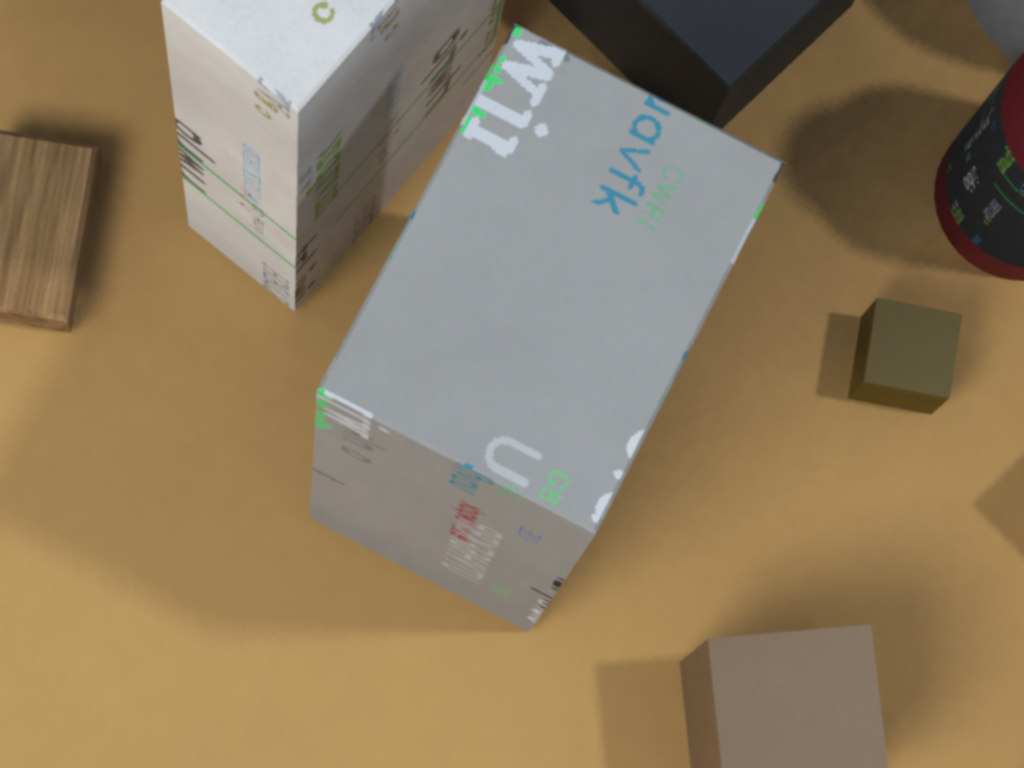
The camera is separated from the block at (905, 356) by 79.5 cm.
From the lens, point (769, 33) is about 77.4 cm away.
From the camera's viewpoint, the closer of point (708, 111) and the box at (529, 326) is the box at (529, 326).
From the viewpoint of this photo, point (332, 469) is 70.9 cm away.
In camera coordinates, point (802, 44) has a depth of 81.8 cm.
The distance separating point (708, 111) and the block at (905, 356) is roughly 8.3 cm.
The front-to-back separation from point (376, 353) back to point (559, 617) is 16.9 cm.
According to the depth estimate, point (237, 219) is 75.9 cm from the camera.
